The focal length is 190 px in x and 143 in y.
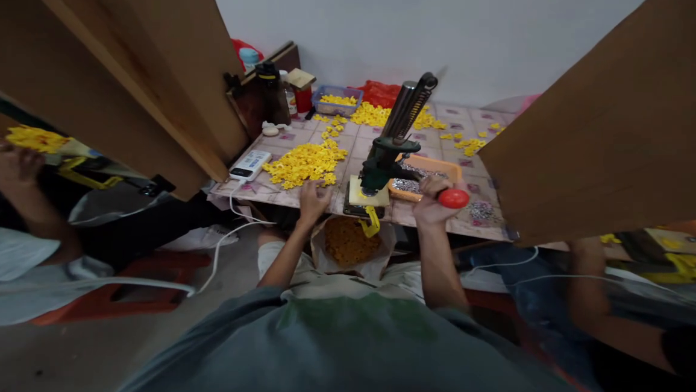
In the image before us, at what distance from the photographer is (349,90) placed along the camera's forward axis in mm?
897

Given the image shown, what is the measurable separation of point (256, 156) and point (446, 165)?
2.045 ft

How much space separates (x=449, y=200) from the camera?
0.245 metres

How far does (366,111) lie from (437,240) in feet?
2.590

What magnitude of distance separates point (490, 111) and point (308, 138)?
966 mm

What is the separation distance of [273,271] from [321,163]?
41.9 cm

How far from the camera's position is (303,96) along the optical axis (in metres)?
0.757

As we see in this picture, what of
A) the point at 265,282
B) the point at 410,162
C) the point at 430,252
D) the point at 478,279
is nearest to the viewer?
the point at 430,252

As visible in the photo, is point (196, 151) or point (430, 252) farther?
point (196, 151)

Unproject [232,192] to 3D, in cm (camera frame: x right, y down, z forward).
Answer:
(-32.7, -1.1, 52.2)

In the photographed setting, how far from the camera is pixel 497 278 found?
84.2 cm

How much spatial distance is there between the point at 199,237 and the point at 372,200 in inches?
40.49

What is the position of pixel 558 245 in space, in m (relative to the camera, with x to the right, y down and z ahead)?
(0.579, 0.181, 0.545)

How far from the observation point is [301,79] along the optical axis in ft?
2.284

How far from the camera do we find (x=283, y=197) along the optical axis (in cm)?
54.5

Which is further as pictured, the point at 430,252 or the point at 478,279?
the point at 478,279

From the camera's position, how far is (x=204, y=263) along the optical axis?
1.058 metres

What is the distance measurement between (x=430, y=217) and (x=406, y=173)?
159 mm

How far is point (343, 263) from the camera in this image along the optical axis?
888 mm

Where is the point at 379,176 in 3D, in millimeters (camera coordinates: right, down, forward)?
(67, -54, 400)

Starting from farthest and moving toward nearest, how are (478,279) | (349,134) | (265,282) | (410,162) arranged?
(478,279), (349,134), (410,162), (265,282)

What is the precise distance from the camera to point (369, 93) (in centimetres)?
89.5

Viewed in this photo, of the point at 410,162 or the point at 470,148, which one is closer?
the point at 410,162
